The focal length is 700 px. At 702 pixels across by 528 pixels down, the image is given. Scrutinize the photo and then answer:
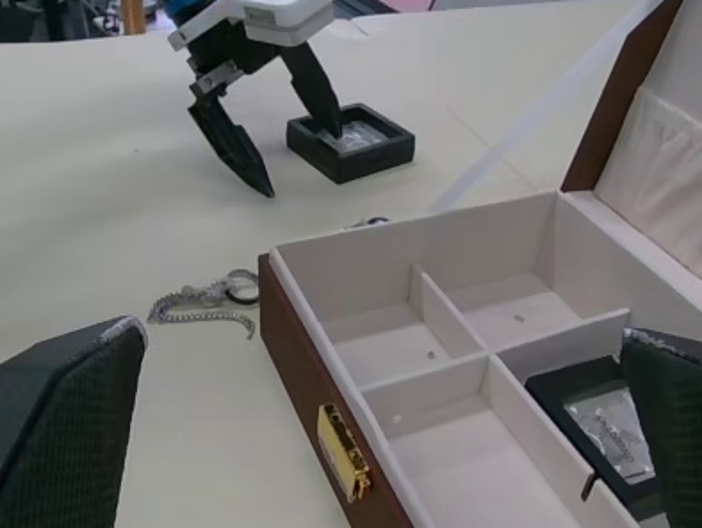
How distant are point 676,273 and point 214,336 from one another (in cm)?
22.3

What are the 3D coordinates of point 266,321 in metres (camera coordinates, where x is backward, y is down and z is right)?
(-0.335, 0.029, -0.041)

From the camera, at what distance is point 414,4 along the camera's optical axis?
108.8cm

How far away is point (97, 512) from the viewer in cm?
8.0

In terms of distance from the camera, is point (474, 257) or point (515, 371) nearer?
point (515, 371)

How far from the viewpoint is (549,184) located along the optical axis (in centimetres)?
49.2

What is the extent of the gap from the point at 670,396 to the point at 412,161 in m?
0.430

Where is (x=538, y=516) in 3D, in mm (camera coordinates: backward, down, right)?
(-268, 99, 73)

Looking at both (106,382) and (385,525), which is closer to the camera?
(106,382)

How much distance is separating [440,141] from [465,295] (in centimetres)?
20.2

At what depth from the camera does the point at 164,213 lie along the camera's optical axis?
436mm

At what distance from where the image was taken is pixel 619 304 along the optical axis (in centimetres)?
34.0

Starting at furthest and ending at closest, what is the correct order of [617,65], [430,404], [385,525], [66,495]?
[617,65] → [430,404] → [385,525] → [66,495]

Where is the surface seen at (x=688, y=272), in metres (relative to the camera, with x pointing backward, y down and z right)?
(-0.327, 0.004, 0.158)

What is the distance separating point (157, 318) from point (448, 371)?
155 mm

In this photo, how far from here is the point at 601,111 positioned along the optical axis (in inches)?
14.11

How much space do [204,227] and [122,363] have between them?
343mm

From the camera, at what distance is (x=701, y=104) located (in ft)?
1.072

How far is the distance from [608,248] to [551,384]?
79mm

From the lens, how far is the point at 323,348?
0.267 meters

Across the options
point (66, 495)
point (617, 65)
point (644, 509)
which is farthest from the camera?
point (617, 65)

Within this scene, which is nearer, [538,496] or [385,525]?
[385,525]

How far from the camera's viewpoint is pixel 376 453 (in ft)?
0.759
